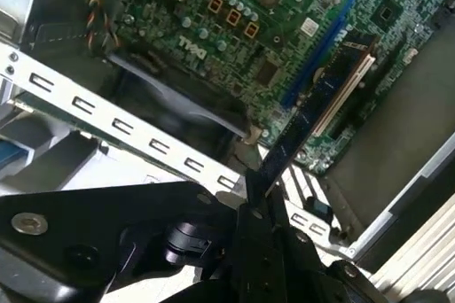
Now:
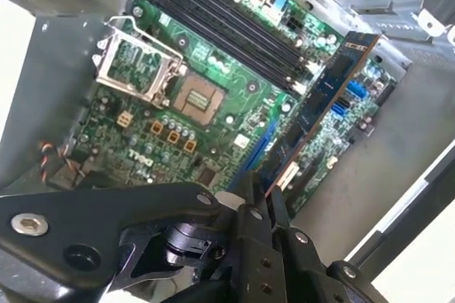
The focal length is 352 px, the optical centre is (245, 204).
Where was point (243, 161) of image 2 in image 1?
[309, 54]
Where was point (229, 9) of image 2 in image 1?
out of view
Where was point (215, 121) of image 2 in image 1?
[282, 0]
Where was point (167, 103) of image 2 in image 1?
out of view
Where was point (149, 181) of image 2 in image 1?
[201, 76]
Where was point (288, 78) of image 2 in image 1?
out of view
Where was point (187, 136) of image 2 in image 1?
[249, 17]
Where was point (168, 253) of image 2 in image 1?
on the gripper
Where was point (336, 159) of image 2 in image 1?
[416, 52]
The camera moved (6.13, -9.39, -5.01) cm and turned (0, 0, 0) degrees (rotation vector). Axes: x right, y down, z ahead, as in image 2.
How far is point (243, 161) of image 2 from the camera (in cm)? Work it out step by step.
In image 1: (309, 54)
Lens distortion: small
Corrected for the turn = (309, 54) rotated by (0, 0, 0) degrees = (309, 54)
Shift in y = 54 − 161 = -107 px
Pixels from centre = 54 − 204 = -150 px
Depth = (focal length × move down − pixels from centre × move ahead) / shift = (352 × (-9.39) − (-150) × (-5.01)) / (-107) = (-3305.28 − 751.5) / (-107) = -4056.78 / (-107) = 37.9 cm
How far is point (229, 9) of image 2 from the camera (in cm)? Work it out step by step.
In image 1: out of view, so can't triangulate
Estimated depth ≈ 29.9 cm
